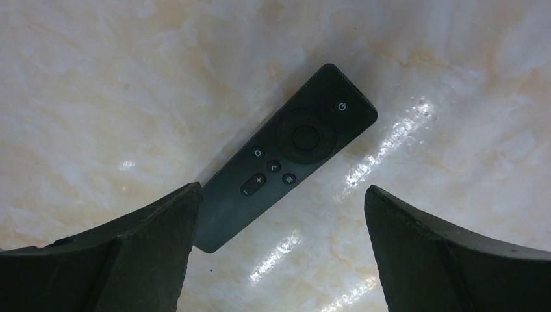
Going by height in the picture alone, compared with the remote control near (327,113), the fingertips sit lower.
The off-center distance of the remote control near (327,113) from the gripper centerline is 2.4 cm right.
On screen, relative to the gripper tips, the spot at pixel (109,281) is lower.
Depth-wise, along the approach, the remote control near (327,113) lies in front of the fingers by 2.6 cm.
